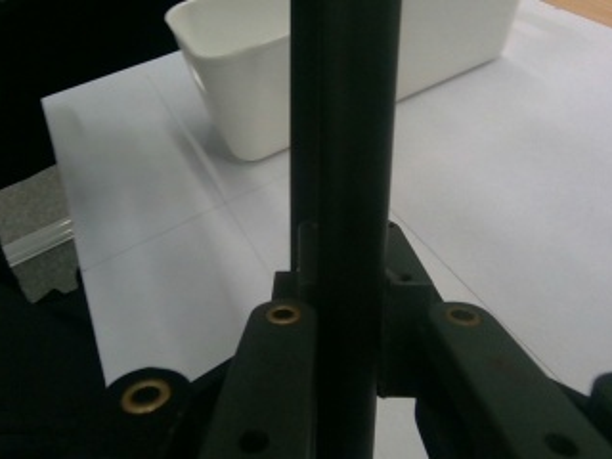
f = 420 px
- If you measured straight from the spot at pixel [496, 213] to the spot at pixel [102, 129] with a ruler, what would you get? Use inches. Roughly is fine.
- 13 in.
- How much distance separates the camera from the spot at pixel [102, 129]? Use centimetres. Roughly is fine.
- 38 cm.
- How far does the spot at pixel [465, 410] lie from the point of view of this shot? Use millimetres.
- 58 mm.
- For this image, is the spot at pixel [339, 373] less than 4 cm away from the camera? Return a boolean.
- False
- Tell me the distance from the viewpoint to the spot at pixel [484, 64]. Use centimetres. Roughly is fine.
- 37 cm.
